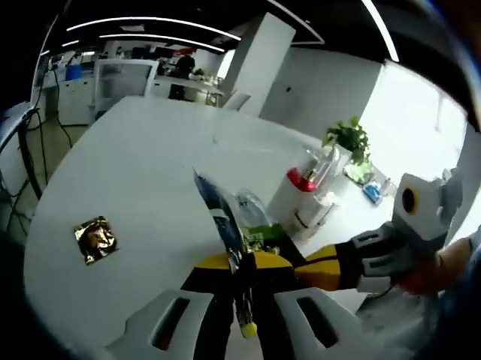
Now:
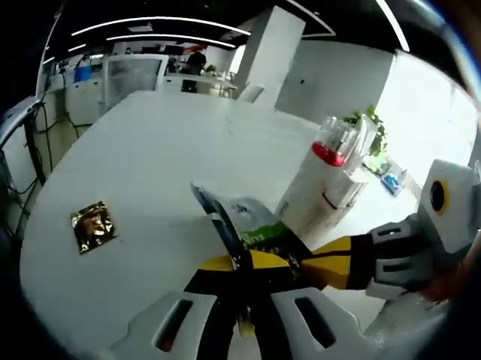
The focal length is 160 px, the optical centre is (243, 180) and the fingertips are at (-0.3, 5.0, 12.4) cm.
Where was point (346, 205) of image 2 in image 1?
[317, 224]
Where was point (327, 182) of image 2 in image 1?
[299, 205]
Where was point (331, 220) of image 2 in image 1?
[303, 236]
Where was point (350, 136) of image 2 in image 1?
[322, 165]
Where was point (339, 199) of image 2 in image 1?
[309, 220]
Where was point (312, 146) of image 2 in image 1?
[287, 173]
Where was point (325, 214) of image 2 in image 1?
[299, 232]
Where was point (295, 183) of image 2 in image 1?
[274, 201]
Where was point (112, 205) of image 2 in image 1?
[111, 219]
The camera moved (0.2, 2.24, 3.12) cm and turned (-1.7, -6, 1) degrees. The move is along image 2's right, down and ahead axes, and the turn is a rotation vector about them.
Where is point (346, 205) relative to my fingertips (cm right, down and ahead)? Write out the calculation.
In image 1: (317, 224)
Lens distortion: large, but it has little effect on this depth
Without the rotation = (317, 224) rotated by (1.7, 6, -1) degrees = (339, 220)
Shift in y = 220 - 205 = 15 px
Pixels from centre = 220 - 180 = 40 px
Depth = (focal length × move down - pixels from centre × move ahead) / shift = (160 × 2.24 - 40 × 3.12) / 15 = (358.4 - 124.8) / 15 = 233.6 / 15 = 15.6 cm
Right of the camera ≈ 12.1 cm
Down from the camera ≈ 3.0 cm
Offset = (right, down, depth) - fingertips = (12.1, 3.0, 15.6) - (-0.3, 5.0, 12.4) = (12.4, -2.0, 3.2) cm
Would closing now pinch that exact spot? no
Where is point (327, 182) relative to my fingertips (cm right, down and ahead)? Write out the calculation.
In image 1: (299, 205)
Lens distortion: too large to triangulate
Depth by eye ≈ 15.9 cm
Right of the camera ≈ 9.3 cm
Down from the camera ≈ 0.3 cm
Offset = (right, down, depth) - fingertips = (9.3, 0.3, 15.9) - (-0.3, 5.0, 12.4) = (9.6, -4.7, 3.5) cm
Would closing now pinch that exact spot? no
